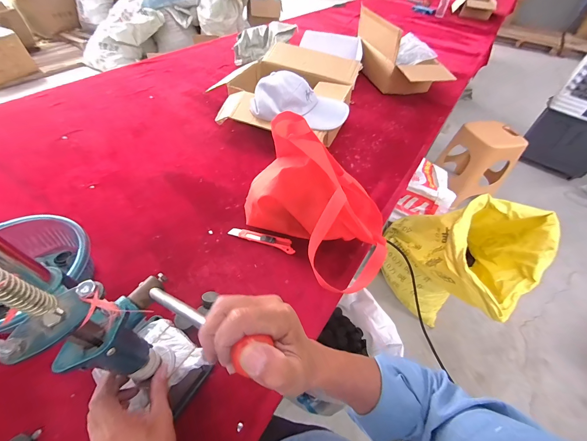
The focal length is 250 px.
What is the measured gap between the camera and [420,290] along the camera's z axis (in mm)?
1104

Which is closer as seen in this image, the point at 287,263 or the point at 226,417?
the point at 226,417

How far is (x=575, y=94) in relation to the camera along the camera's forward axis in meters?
1.69

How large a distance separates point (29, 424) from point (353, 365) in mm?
471

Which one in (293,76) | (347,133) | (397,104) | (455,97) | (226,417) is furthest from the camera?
(455,97)

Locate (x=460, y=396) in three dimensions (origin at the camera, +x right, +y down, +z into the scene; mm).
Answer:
(208, 218, 315)

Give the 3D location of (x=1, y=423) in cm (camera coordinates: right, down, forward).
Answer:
(-42.0, 29.2, 36.3)

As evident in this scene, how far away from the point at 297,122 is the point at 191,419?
503mm

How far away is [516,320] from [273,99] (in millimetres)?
1461

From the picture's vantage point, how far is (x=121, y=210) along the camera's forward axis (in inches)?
24.29

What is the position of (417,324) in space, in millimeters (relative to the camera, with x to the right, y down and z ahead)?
(583, 490, 1190)

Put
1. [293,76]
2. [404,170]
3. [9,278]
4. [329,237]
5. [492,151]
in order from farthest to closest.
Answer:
[492,151]
[404,170]
[293,76]
[329,237]
[9,278]

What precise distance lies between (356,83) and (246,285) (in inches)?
40.21

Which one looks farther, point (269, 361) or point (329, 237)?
point (329, 237)

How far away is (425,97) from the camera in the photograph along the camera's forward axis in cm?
110.6

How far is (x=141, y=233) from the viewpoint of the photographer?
1.902 feet

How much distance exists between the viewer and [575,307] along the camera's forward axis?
1275 millimetres

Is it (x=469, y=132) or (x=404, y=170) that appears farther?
(x=469, y=132)

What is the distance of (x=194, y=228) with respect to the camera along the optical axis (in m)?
0.60

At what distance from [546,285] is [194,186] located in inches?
71.12

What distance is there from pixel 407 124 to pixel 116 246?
1003mm

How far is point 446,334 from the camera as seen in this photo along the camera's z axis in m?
1.18

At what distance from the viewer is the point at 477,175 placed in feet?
5.54
